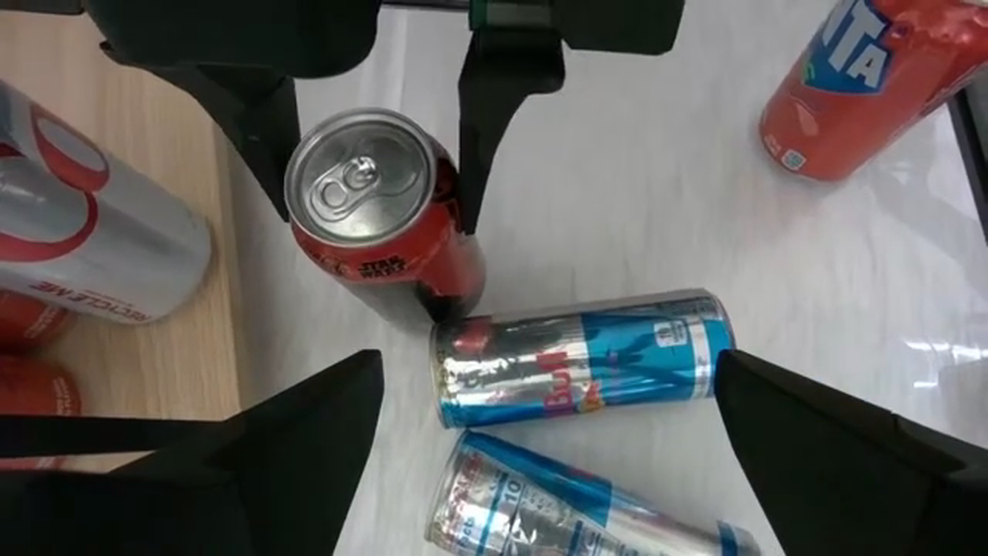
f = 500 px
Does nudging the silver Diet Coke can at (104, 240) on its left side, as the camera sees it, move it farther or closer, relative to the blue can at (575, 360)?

Closer.

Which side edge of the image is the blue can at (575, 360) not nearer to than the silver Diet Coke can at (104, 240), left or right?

Left.

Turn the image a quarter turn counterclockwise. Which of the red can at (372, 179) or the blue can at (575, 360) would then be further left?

The red can.

